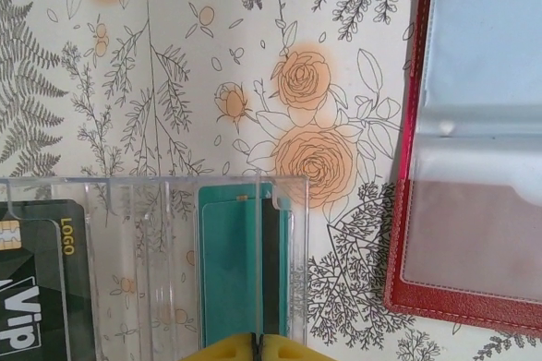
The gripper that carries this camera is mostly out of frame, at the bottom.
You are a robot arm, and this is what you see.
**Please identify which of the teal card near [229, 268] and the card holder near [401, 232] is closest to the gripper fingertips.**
teal card

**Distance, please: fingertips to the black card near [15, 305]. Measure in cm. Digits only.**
10.4

